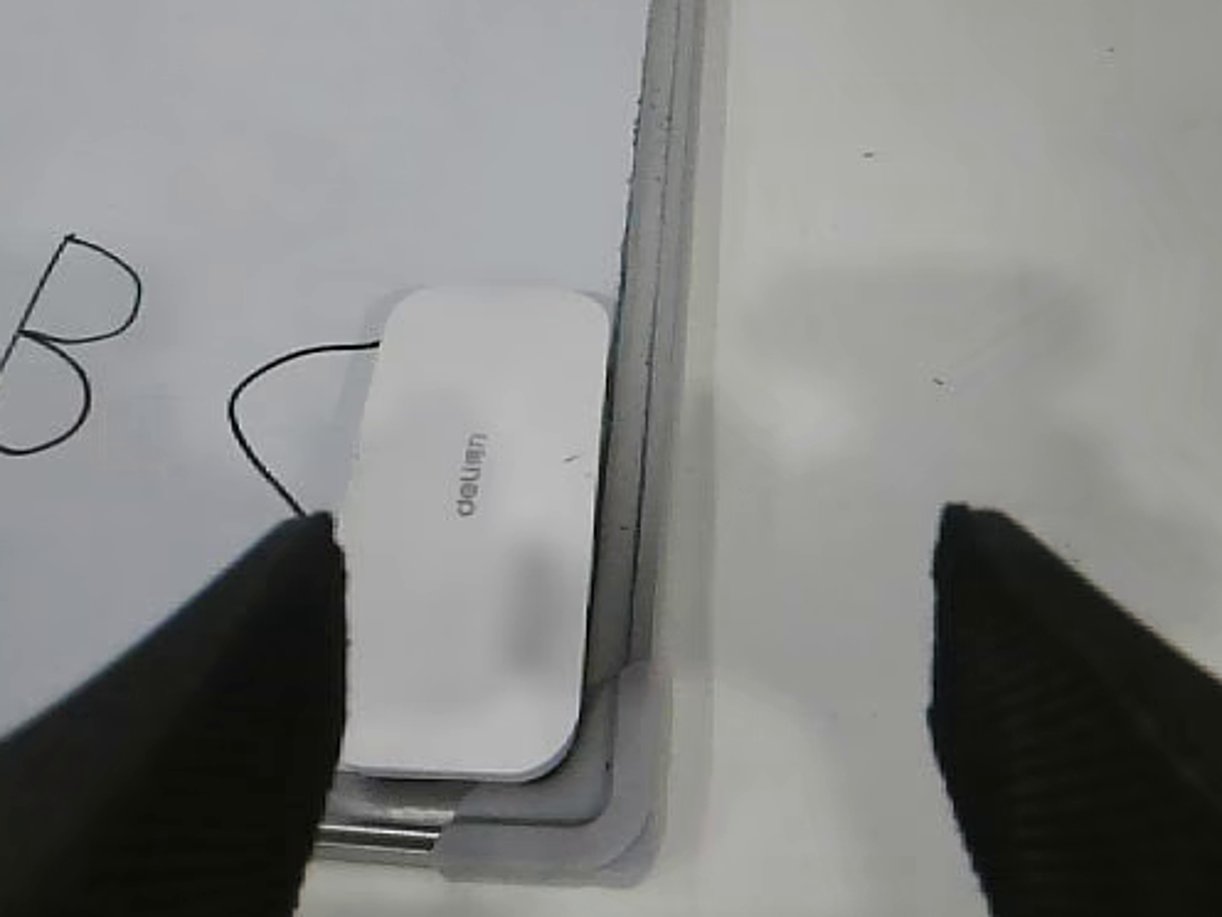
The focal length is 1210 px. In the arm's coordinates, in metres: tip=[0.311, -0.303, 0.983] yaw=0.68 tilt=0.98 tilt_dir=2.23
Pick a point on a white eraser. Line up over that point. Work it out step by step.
White eraser: at (479, 526)
Where the gripper would land: (606, 872)
Offset right in the picture: about -0.030 m
Offset up in the picture: about 0.073 m
Picture right, in the arm's axes = (cos(yaw), sin(yaw)) = (cos(0.68), sin(0.68)) = (0.778, 0.629)
Picture up, in the arm's axes = (-sin(yaw), cos(yaw)) = (-0.629, 0.778)
Move = offset right * picture right + offset up * picture up = -0.030 * (0.778, 0.629) + 0.073 * (-0.629, 0.778) = (-0.069, 0.038) m
Goal = tip + move = (0.311, -0.303) + (-0.069, 0.038) = (0.242, -0.265) m
Length of the move = sqrt((-0.069)^2 + 0.038^2) = 0.079 m
Lined up to begin with (within 0.02 m)? 0.079 >= 0.02, so no
